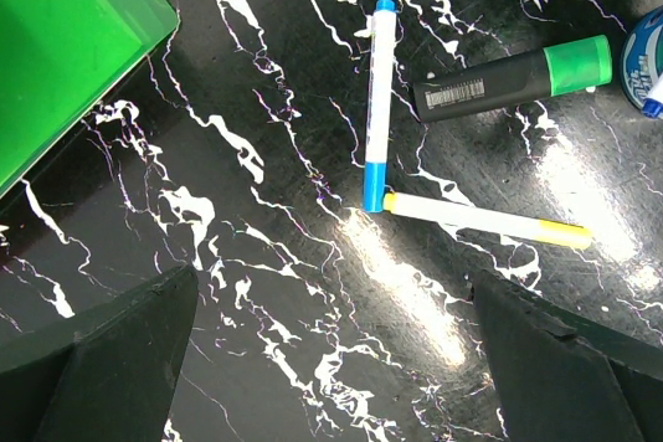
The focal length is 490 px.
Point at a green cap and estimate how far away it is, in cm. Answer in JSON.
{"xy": [579, 65], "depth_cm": 25.9}
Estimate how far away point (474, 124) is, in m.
0.287
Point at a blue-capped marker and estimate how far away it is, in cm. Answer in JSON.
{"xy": [383, 25], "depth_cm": 27.7}
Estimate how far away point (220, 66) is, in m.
0.302
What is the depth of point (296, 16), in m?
0.290
